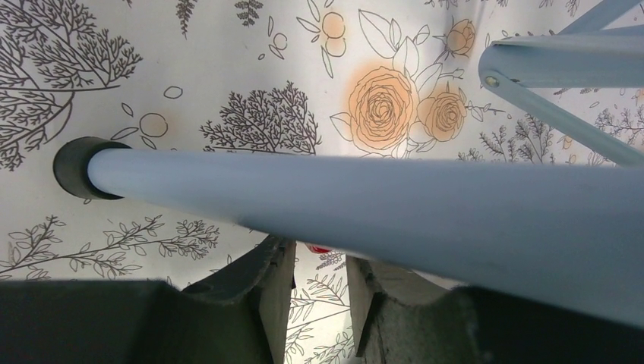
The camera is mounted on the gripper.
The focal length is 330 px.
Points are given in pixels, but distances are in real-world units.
- distance between point (159, 88) and point (71, 168): 3.8cm
- point (71, 168) distance from viewpoint: 10.2cm
- point (127, 277) distance from viewpoint: 12.8cm
- point (351, 89) camera depth: 14.7cm
- nearer the camera, point (338, 78) or point (159, 88): Point (159, 88)
